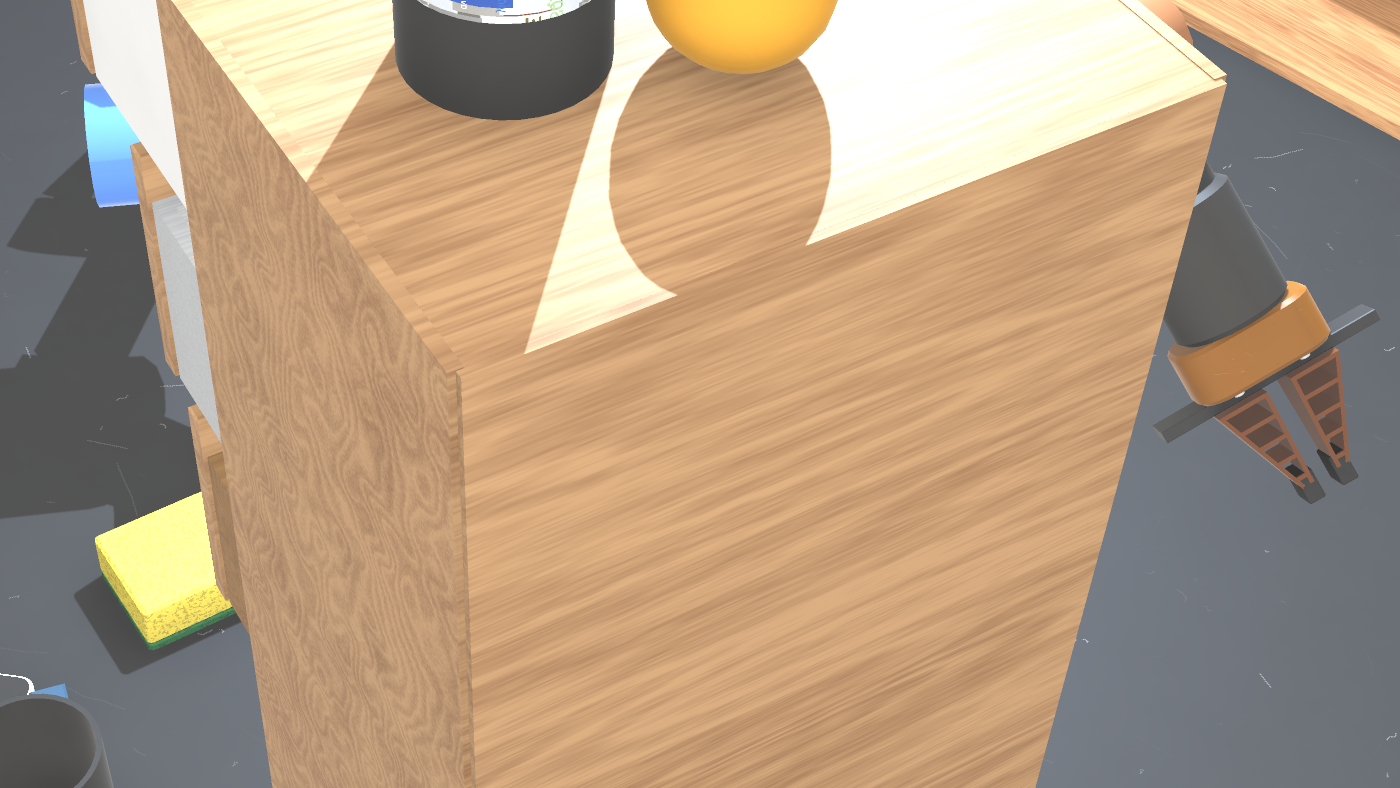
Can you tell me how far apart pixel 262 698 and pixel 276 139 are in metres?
0.437

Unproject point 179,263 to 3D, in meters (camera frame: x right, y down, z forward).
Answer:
(-0.226, -0.057, 0.983)

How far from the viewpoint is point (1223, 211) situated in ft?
3.324

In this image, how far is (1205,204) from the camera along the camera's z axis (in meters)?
1.009

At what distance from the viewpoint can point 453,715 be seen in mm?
812

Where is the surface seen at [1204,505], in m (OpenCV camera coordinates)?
(0.319, 0.071, 1.434)

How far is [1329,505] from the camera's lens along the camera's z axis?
56.65 inches

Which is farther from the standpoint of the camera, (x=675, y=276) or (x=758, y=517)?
(x=758, y=517)

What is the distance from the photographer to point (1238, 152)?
168.2 centimetres

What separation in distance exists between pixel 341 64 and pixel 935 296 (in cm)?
22.0

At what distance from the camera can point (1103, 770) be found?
1288 mm

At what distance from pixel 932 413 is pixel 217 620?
628mm

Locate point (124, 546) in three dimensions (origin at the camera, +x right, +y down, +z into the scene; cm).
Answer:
(-33.5, 8.9, 132.0)

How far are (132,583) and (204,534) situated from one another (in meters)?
0.052

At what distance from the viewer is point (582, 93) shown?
0.772 metres

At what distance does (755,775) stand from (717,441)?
0.733 feet

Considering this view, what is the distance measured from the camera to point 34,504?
1.386 meters

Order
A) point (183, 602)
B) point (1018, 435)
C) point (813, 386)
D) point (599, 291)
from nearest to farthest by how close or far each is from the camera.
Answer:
point (599, 291), point (813, 386), point (1018, 435), point (183, 602)

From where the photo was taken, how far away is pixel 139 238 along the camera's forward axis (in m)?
1.557

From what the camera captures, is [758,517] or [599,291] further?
[758,517]

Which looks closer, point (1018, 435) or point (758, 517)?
point (758, 517)

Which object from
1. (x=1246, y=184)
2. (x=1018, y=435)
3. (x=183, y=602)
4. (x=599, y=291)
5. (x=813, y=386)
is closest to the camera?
(x=599, y=291)

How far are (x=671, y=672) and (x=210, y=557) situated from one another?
1.768 ft
